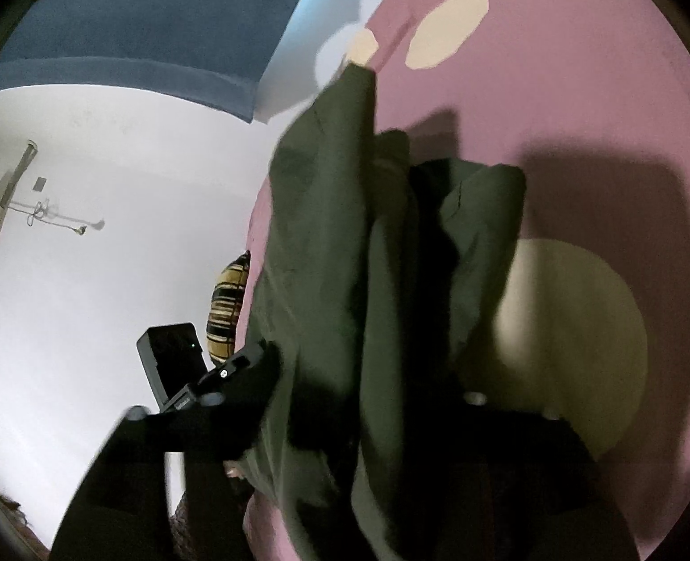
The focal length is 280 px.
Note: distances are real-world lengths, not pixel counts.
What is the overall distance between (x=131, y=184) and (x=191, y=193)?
0.33m

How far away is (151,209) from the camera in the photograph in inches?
40.94

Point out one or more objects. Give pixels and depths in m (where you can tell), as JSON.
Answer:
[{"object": "shirt", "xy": [380, 301]}, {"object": "white wall", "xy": [99, 278]}, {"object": "striped cushion", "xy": [229, 301], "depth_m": 0.813}]

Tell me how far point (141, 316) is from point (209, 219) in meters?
0.57

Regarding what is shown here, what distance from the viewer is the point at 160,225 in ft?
3.50

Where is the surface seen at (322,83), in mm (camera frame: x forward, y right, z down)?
(601, -57, -530)

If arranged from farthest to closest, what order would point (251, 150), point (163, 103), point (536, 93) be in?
point (251, 150) > point (163, 103) > point (536, 93)

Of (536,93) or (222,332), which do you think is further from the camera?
(222,332)

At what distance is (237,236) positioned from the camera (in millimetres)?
1289

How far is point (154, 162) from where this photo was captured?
0.96 metres

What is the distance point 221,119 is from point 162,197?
0.58 metres

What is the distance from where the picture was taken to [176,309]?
1.08m

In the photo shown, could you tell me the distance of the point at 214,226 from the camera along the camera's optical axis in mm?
1226

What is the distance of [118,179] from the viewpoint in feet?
3.05

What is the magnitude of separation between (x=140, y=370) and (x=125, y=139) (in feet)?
3.38

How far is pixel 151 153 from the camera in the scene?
0.90 metres

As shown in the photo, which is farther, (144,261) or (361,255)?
(144,261)

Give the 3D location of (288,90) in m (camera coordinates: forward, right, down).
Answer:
(0.633, -0.156, -0.541)
